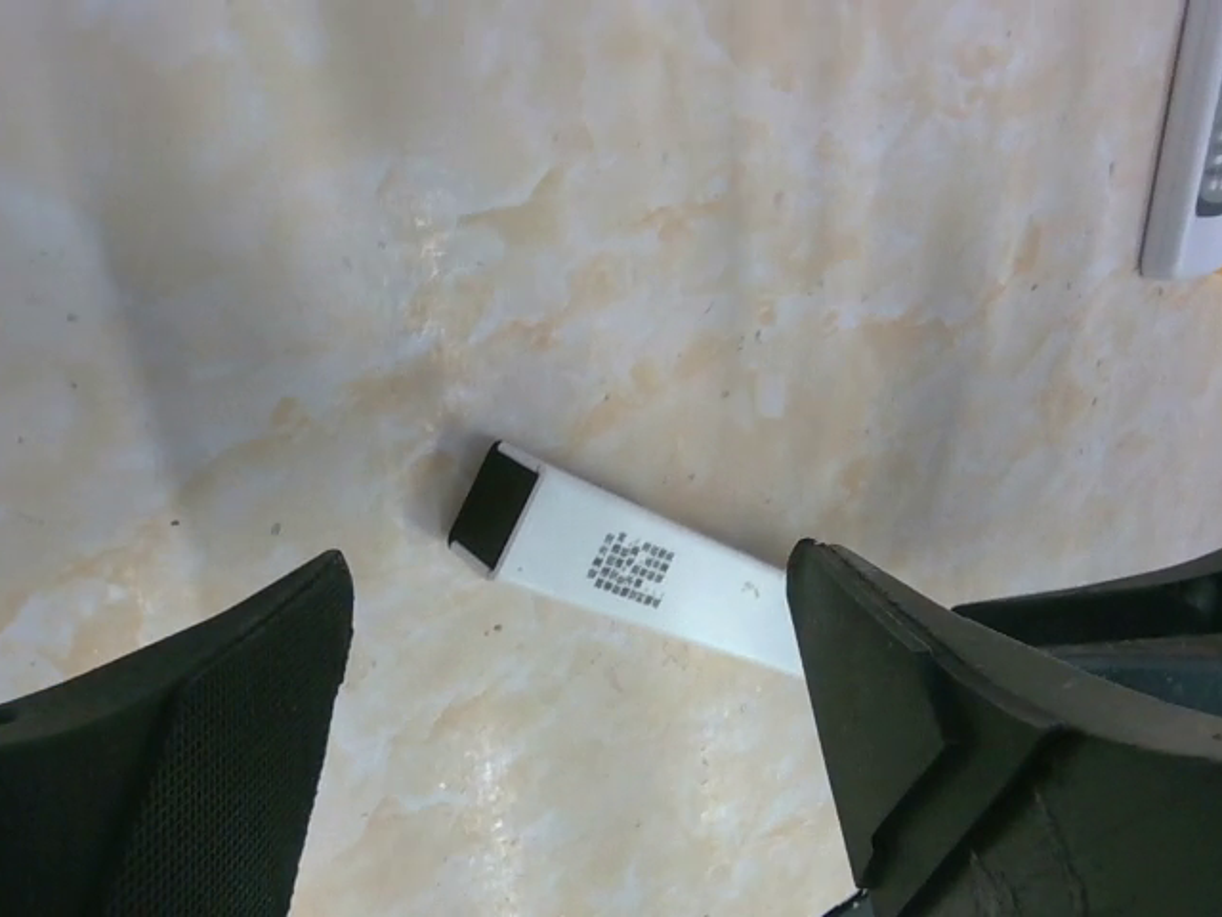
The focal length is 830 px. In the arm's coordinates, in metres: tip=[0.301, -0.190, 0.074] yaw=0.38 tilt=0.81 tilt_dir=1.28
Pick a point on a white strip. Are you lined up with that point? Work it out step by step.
White strip: at (596, 553)
Spot straight below the gripper: (446, 483)
Gap right in the picture ≈ 0.027 m
Gap up in the picture ≈ -0.015 m
Picture right, in the arm's axes = (cos(yaw), sin(yaw)) = (cos(0.38), sin(0.38)) = (0.929, 0.371)
Picture up, in the arm's axes = (-sin(yaw), cos(yaw)) = (-0.371, 0.929)
Move = gap right × picture right + gap up × picture up = 0.027 × (0.929, 0.371) + (-0.015) × (-0.371, 0.929) = (0.031, -0.004) m
New position = tip + move = (0.301, -0.190) + (0.031, -0.004) = (0.332, -0.194) m
Length of the move = √(0.031² + (-0.004)²) = 0.031 m
Lined up (within 0.02 m)? 0.031 ≥ 0.02, so no
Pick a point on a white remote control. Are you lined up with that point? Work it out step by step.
White remote control: at (1192, 151)
Spot straight below the gripper: (446, 483)
Gap right in the picture ≈ 0.318 m
Gap up in the picture ≈ 0.093 m
Picture right, in the arm's axes = (cos(yaw), sin(yaw)) = (cos(0.38), sin(0.38)) = (0.929, 0.371)
Picture up, in the arm's axes = (-sin(yaw), cos(yaw)) = (-0.371, 0.929)
Move = gap right × picture right + gap up × picture up = 0.318 × (0.929, 0.371) + 0.093 × (-0.371, 0.929) = (0.261, 0.204) m
New position = tip + move = (0.301, -0.190) + (0.261, 0.204) = (0.562, 0.014) m
Length of the move = √(0.261² + 0.204²) = 0.331 m
Lined up (within 0.02 m)? 0.331 ≥ 0.02, so no
